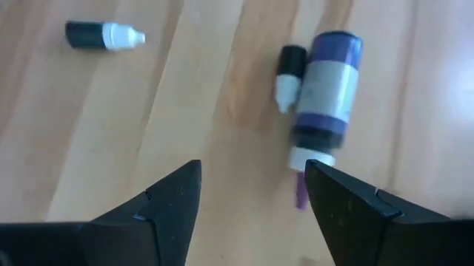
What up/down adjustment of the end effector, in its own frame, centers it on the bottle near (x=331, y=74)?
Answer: up by 3.6 cm
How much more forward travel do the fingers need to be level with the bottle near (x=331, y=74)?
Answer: 7.1 cm
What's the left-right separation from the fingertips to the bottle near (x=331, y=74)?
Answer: right by 5.4 cm
